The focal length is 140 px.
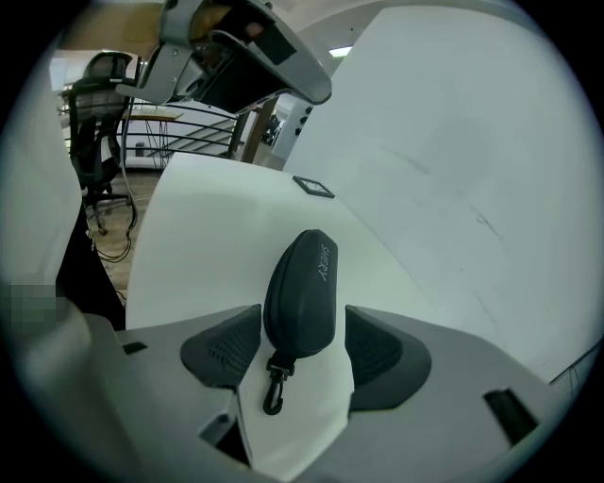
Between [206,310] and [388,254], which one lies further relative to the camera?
[388,254]

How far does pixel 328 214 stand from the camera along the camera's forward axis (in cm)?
42.2

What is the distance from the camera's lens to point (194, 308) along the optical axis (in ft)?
0.377

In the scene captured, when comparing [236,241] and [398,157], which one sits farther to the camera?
[398,157]

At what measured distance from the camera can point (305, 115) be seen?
129.99 inches

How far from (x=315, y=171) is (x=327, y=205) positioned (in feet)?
1.080

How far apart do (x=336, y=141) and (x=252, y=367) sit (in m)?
0.784

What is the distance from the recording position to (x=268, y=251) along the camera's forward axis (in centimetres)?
21.7

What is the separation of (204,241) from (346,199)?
53.2 cm

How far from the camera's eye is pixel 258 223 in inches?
9.98

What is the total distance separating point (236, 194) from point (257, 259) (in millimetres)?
172

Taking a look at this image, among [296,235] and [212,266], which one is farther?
[296,235]

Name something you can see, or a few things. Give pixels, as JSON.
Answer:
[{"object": "case", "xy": [302, 288]}, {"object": "small clip", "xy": [275, 390]}]

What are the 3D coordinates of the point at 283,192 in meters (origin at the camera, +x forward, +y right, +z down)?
(0.390, -0.054, -0.130)

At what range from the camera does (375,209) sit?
1.570 feet

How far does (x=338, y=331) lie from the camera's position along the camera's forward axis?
165 millimetres

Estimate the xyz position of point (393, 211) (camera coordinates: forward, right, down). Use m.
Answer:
(0.430, 0.305, -0.091)

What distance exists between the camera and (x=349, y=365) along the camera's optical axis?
5.27 inches
